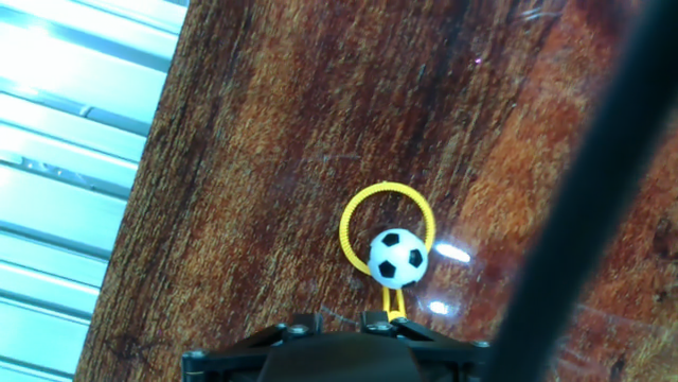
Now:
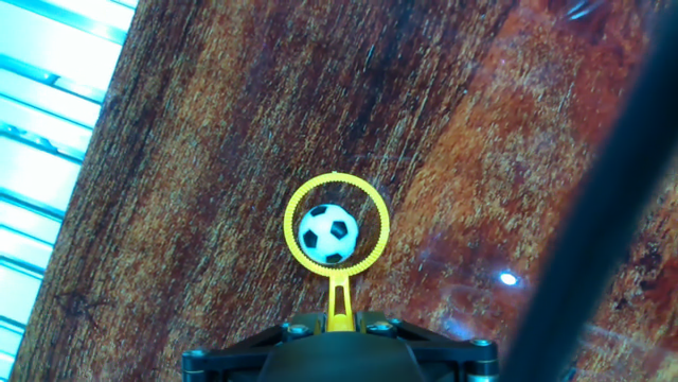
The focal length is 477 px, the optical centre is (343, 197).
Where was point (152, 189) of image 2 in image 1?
[205, 221]
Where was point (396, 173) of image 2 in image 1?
[451, 189]
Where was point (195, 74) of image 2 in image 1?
[246, 101]
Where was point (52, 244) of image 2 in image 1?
[98, 287]
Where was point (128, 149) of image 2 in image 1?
[178, 181]
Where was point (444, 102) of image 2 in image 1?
[494, 116]
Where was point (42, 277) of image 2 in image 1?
[90, 322]
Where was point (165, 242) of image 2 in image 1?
[222, 274]
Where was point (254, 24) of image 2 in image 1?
[306, 48]
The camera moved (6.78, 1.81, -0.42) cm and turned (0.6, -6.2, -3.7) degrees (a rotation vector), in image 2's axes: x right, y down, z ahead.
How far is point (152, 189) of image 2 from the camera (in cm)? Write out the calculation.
Match in image 1: (205, 221)
Lens distortion: small
Corrected for the turn = (205, 221) rotated by (-0.6, 6.2, 3.7) degrees = (258, 218)
Parallax in x = 258 - 152 = 106 px
Pixels from centre = 258 - 343 = -85 px
Depth = (focal length * move right - pixels from centre * move ahead) / parallax = (477 * 6.78 - (-85) * (-0.42)) / 106 = (3234.06 - 35.7) / 106 = 3198.36 / 106 = 30.2 cm
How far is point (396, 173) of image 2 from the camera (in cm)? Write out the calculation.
Match in image 1: (451, 189)
Lens distortion: small
Corrected for the turn = (451, 189) rotated by (-0.6, 6.2, 3.7) degrees = (507, 203)
Parallax in x = 507 - 396 = 111 px
Pixels from centre = 507 - 343 = 164 px
Depth = (focal length * move right - pixels from centre * move ahead) / parallax = (477 * 6.78 - 164 * (-0.42)) / 111 = (3234.06 - (-68.88)) / 111 = 3302.94 / 111 = 29.8 cm
